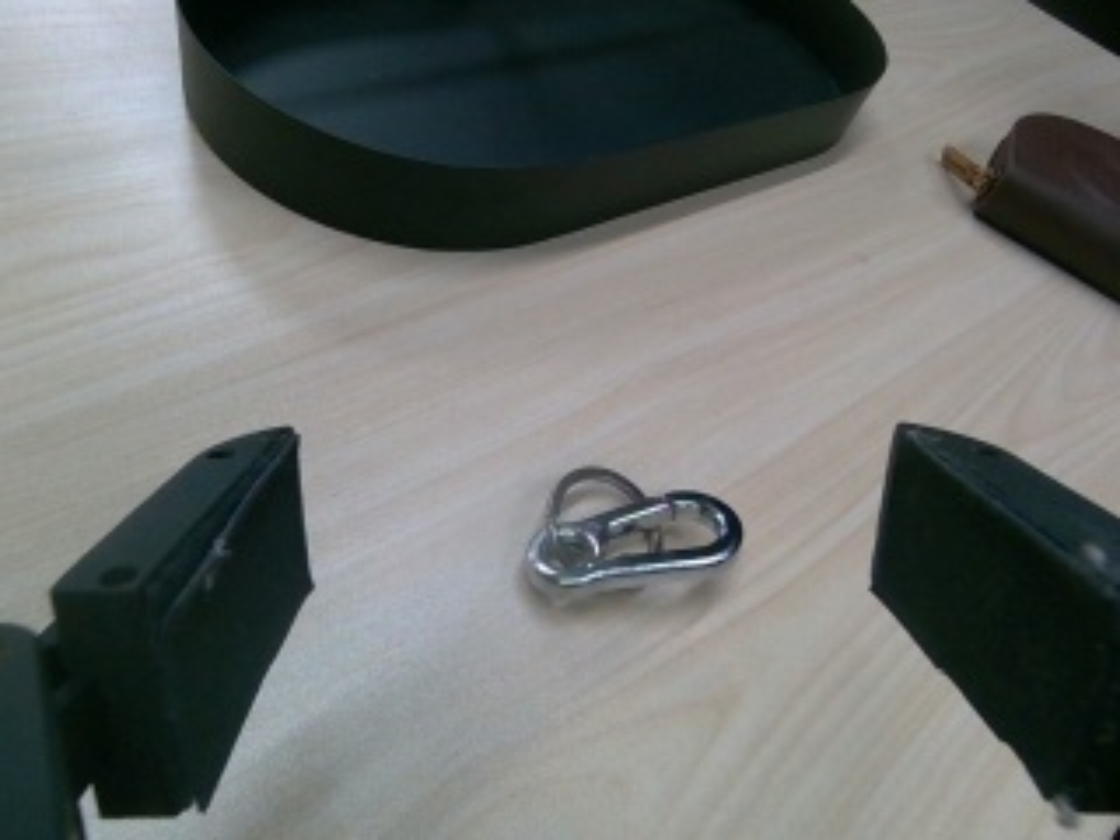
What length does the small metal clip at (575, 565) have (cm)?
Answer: 4.6 cm.
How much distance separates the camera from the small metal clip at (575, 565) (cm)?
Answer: 16.4 cm.
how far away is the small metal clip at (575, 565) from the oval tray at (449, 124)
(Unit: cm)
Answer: 16.7 cm.
